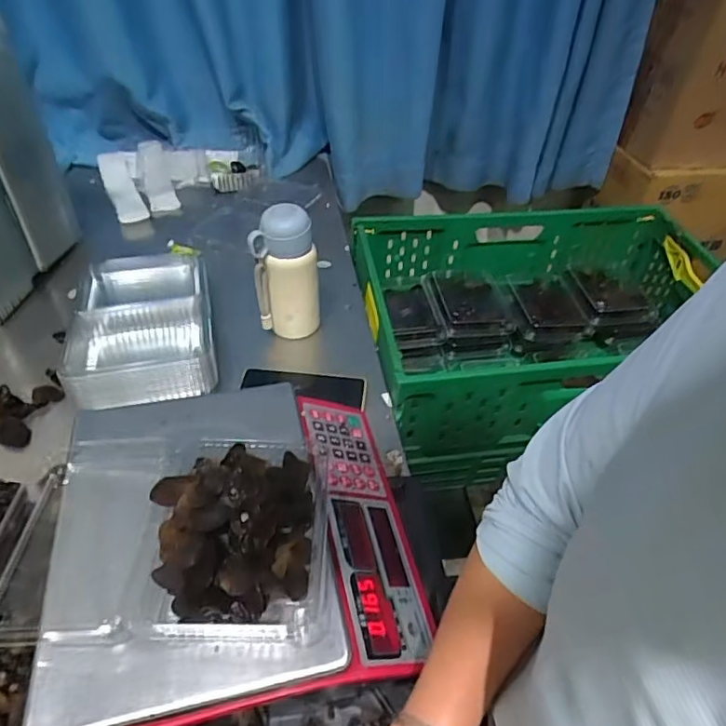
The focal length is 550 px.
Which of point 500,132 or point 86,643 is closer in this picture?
point 86,643

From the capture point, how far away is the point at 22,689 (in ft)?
1.408

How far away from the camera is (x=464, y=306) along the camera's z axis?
0.990 m

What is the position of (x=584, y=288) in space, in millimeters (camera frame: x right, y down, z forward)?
(416, -141, 1034)

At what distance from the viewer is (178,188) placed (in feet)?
3.767

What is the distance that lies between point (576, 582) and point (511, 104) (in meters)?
1.150

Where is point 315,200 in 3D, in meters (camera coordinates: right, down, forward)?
(-0.093, -0.315, 1.070)

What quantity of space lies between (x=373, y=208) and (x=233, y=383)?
0.809 metres

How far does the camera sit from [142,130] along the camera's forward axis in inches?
51.35

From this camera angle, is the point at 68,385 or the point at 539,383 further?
the point at 539,383

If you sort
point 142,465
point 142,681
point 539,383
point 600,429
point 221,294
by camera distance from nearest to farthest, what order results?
point 600,429 < point 142,681 < point 142,465 < point 539,383 < point 221,294

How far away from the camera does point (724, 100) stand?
44.47 inches

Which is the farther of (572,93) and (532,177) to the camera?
(532,177)

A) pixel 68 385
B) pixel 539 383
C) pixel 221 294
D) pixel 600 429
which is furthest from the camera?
pixel 221 294

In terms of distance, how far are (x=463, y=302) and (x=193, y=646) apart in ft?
2.444

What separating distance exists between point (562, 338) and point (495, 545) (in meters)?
0.644

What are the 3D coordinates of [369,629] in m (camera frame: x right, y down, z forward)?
(0.005, 0.219, 0.454)

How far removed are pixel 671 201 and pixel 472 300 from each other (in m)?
0.628

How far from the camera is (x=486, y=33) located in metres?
1.088

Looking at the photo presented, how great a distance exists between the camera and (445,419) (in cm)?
76.4

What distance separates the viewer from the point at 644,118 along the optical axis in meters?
1.207

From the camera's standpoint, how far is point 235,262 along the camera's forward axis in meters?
0.938

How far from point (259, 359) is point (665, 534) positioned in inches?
23.79
